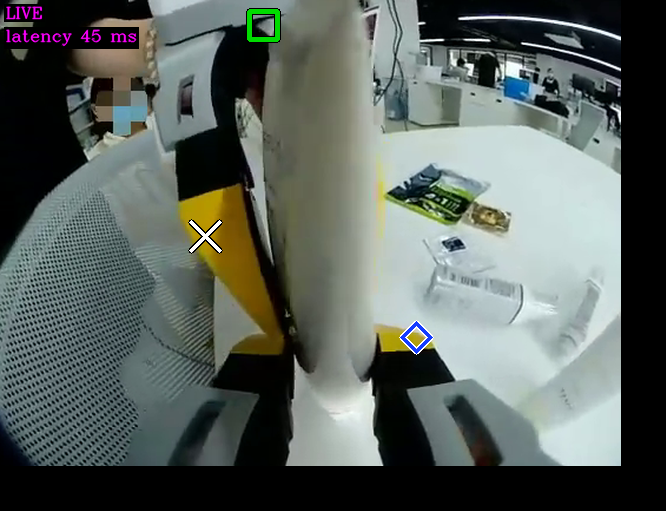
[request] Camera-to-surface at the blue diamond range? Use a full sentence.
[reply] The photo places the surface at the blue diamond at a depth of 85 millimetres.
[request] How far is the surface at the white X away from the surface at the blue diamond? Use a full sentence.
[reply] The distance separating the surface at the white X and the surface at the blue diamond is roughly 83 millimetres.
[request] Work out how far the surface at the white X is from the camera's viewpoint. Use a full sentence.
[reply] Judging by eye, the surface at the white X is 69 millimetres from the camera.
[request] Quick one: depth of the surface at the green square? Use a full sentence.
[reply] From the lens, the surface at the green square is about 83 millimetres away.
